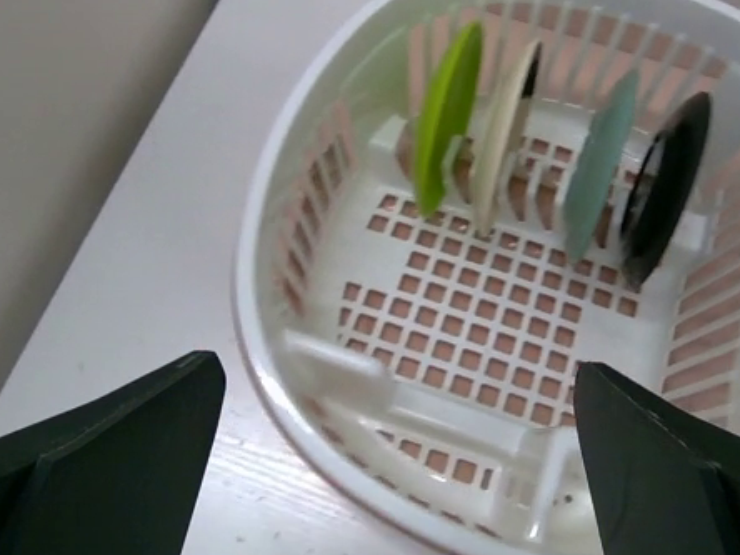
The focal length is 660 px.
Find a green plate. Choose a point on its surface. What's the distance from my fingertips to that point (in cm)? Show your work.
Where the fingertips would meet: pixel (394, 369), depth ≈ 14.9 cm
Green plate: pixel (452, 89), depth ≈ 45.0 cm
Forward = object depth - fingertip depth = 45.0 - 14.9 = 30.1 cm
Right of the fingertips ≈ 2.7 cm
Down from the fingertips ≈ -15.9 cm
Distance = √(forward² + right² + down²) = √(30.1² + 2.7² + (-15.9)²) = 34.1 cm
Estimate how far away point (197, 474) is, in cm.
13.8
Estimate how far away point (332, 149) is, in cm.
47.5
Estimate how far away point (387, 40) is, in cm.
46.2
